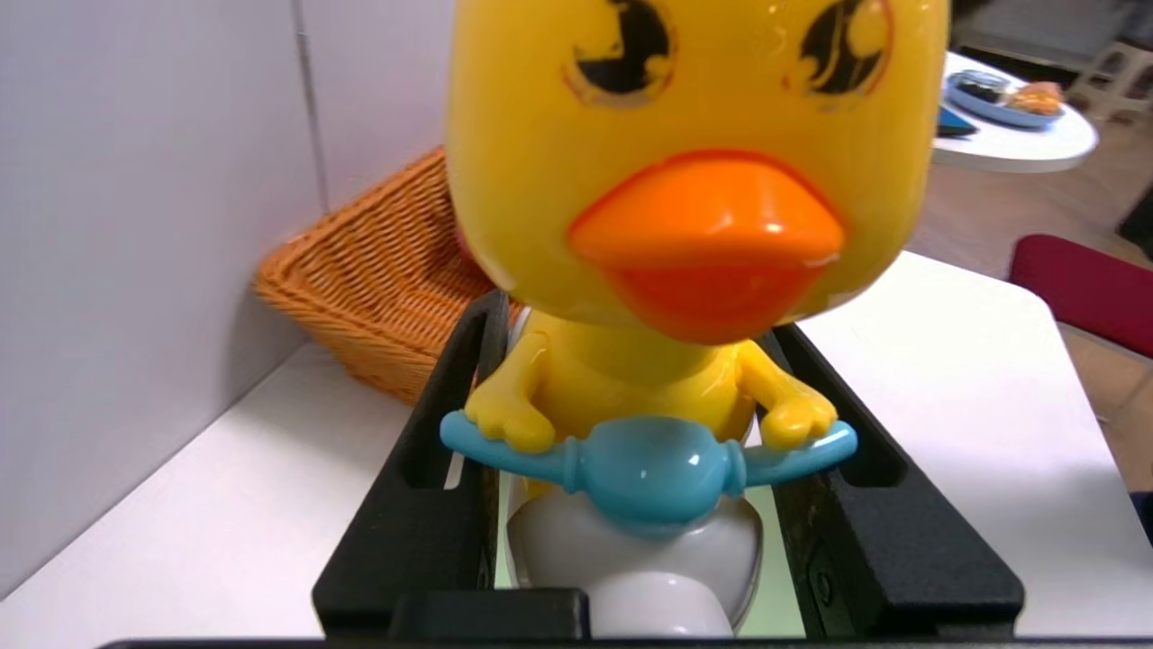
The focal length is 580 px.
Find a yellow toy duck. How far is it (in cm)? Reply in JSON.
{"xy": [690, 136], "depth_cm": 6.4}
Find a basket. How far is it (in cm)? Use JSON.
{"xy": [370, 278], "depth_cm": 43.0}
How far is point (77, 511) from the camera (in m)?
0.292
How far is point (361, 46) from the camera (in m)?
0.375
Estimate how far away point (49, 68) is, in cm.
22.0
